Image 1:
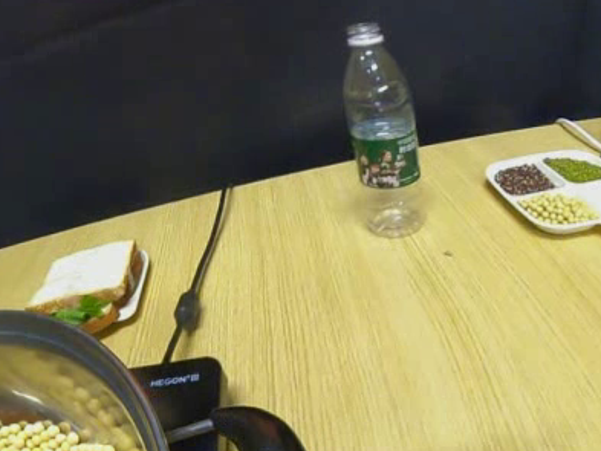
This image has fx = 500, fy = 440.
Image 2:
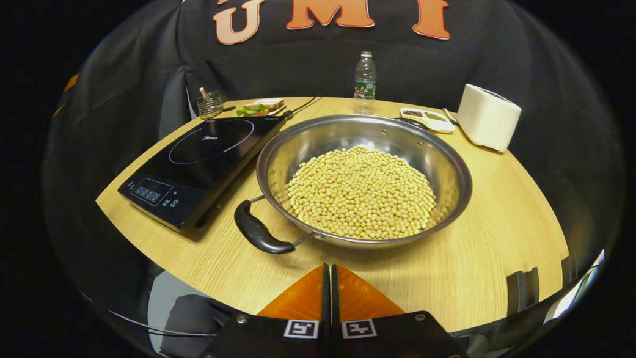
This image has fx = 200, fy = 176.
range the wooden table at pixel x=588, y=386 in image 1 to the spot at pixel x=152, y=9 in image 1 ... 67.0 cm.
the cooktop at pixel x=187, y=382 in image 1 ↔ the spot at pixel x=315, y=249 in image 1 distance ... 23.5 cm.
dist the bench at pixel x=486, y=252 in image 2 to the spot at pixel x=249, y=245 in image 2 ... 30.4 cm.
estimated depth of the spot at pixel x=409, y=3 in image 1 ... 63.1 cm.
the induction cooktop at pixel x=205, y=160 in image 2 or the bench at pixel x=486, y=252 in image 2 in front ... The bench.
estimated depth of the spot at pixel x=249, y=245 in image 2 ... 21.6 cm.
